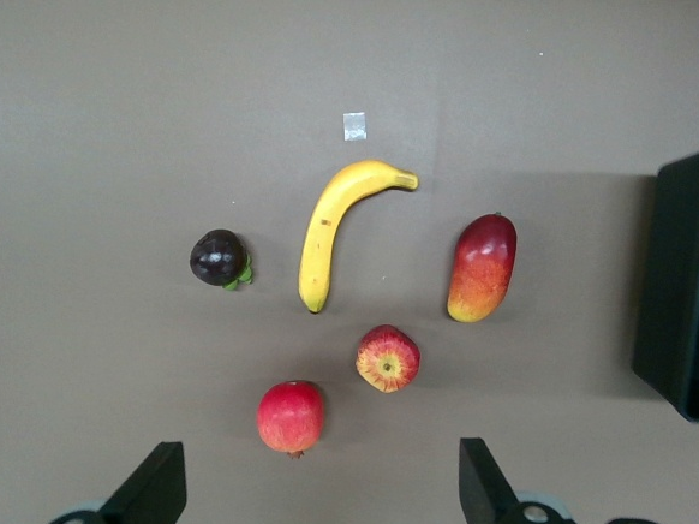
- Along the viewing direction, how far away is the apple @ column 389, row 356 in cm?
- The apple @ column 389, row 356 sits about 49.6 cm away.
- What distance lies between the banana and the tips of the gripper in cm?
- 36.9 cm.
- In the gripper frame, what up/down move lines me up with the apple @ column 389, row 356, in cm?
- The gripper should go 5.4 cm down.
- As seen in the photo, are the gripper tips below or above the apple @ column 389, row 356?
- In the photo, the gripper tips are below the apple @ column 389, row 356.
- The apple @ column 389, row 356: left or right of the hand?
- Right, that's it.
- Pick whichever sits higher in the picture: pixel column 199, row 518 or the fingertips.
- The fingertips are higher in the picture.
